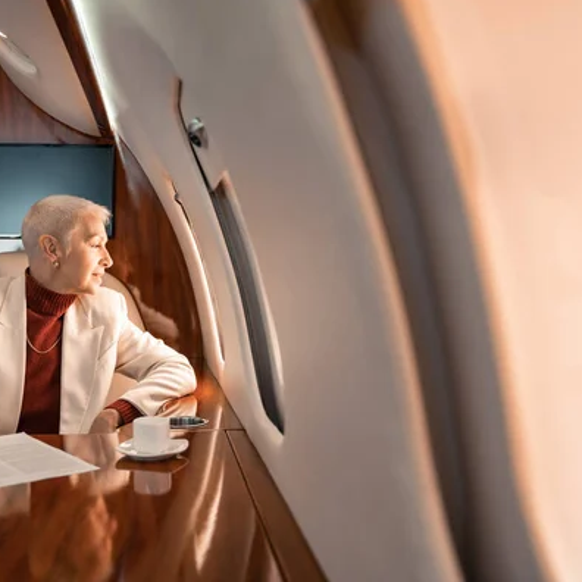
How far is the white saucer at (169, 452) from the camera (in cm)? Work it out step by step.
Edge pixels: (117, 449), (188, 447)
True size across the view ≈ 15.2 cm
Size in pixels = √((188 - 117)² + (449 - 447)²) = 71 px
Focal length ≈ 760 px
Depth = focal length × true size / size in pixels = 760 × 15.2 / 71 = 162.7 cm
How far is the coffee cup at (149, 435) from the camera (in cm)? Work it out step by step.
Edge pixels: (132, 437), (170, 437)
True size across the view ≈ 8.1 cm
Size in pixels = 170 - 132 = 38 px
Depth = focal length × true size / size in pixels = 760 × 8.1 / 38 = 162.0 cm
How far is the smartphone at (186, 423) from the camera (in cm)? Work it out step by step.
Edge pixels: (169, 422), (208, 422)
True size across the view ≈ 10.1 cm
Size in pixels = 208 - 169 = 39 px
Depth = focal length × true size / size in pixels = 760 × 10.1 / 39 = 196.8 cm
